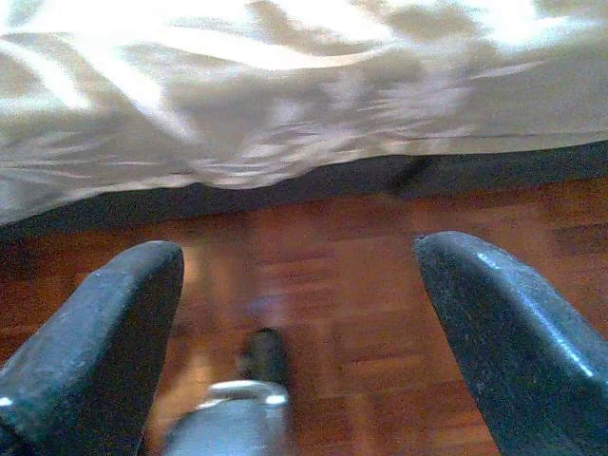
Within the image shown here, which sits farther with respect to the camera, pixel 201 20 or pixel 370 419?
pixel 370 419

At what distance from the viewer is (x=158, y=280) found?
3.15 inches

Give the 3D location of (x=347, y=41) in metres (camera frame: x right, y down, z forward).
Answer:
(0.026, -0.109, 0.228)

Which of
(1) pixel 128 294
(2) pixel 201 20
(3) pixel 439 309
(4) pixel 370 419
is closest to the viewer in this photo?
(1) pixel 128 294

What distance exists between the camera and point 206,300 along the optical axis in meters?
0.667

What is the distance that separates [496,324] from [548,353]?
11 millimetres

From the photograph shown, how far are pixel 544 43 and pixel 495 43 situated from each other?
34 millimetres

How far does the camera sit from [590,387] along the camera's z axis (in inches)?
2.07

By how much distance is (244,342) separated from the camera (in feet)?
2.158

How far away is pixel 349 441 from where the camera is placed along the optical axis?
0.638m

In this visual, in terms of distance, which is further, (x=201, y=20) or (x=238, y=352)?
(x=238, y=352)

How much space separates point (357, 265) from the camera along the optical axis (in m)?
0.666

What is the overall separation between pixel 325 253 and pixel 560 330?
0.612 m

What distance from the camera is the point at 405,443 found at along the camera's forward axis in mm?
635

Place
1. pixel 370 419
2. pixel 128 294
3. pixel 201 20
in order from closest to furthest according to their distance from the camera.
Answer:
pixel 128 294 < pixel 201 20 < pixel 370 419

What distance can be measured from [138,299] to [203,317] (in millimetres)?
630

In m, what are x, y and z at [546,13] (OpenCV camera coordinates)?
(0.155, -0.133, 0.241)

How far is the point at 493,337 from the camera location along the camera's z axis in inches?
2.72

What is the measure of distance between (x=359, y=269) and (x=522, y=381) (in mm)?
608

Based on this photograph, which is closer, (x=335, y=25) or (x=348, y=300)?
(x=335, y=25)

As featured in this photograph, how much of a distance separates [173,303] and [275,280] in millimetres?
580

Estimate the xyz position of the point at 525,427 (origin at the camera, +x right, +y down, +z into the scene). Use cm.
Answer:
(3.8, 3.5, 6.4)

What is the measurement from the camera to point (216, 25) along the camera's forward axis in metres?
0.223
